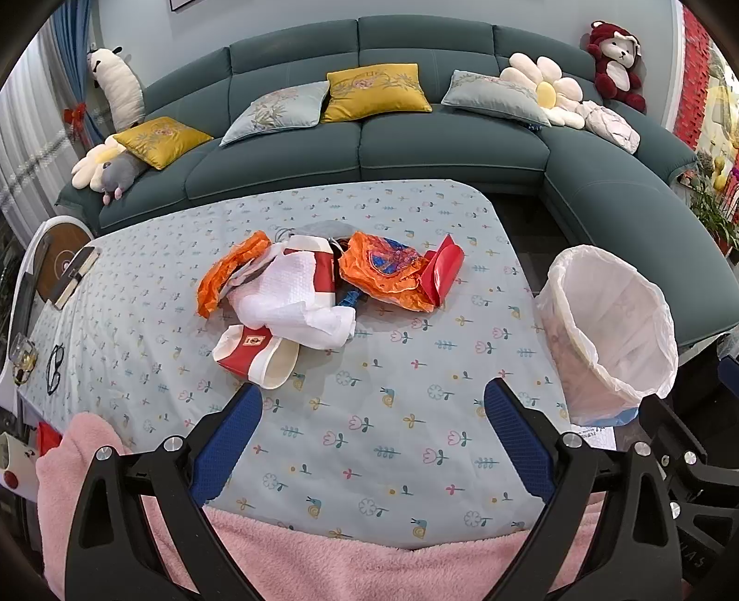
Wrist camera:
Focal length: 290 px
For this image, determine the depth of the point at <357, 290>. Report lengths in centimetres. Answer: Close to 34.7 centimetres.
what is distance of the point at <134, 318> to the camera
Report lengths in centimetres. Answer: 37.2 centimetres or so.
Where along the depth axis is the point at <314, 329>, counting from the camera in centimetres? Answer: That's 26.5 centimetres.
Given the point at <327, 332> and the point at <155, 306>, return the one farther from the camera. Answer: It would be the point at <155, 306>.
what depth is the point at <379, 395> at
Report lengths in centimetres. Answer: Roughly 27.9 centimetres.
